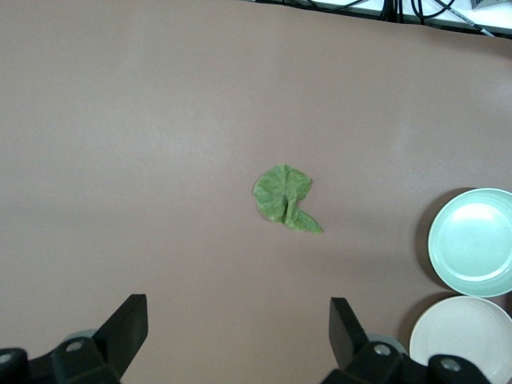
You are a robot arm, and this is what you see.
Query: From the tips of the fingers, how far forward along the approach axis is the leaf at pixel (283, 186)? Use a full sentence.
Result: In the gripper's forward direction, the gap from the tips to the leaf at pixel (283, 186) measures 16.5 inches.
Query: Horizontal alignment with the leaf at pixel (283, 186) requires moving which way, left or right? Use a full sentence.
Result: Compared with the jaws, the leaf at pixel (283, 186) is off to the right.
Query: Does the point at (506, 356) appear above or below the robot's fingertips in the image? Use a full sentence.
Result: The point at (506, 356) appears below the robot's fingertips in the image.
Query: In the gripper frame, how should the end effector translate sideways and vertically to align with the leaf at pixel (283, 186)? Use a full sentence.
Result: Aligning the claw with the leaf at pixel (283, 186) in gripper coordinates takes 2.2 inches right and 1.7 inches up.
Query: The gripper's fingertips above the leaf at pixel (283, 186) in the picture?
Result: No.
